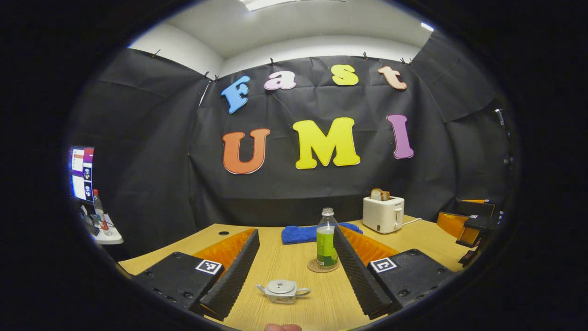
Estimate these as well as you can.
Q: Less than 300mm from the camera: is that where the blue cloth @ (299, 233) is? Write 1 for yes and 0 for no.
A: 0
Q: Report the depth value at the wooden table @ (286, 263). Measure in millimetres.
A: 367mm.
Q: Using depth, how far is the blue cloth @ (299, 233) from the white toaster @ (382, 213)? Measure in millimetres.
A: 362mm.
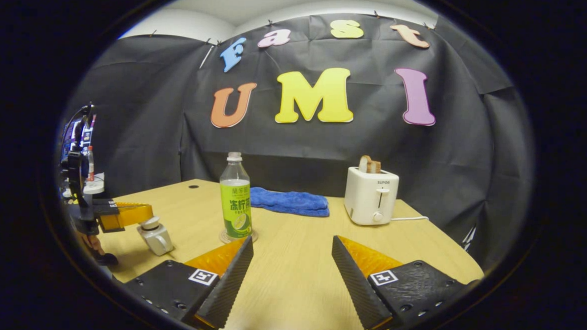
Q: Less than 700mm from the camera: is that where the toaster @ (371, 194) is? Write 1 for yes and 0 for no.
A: 1
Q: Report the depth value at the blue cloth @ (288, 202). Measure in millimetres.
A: 542mm.
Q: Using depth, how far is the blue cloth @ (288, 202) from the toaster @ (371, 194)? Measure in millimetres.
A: 282mm.
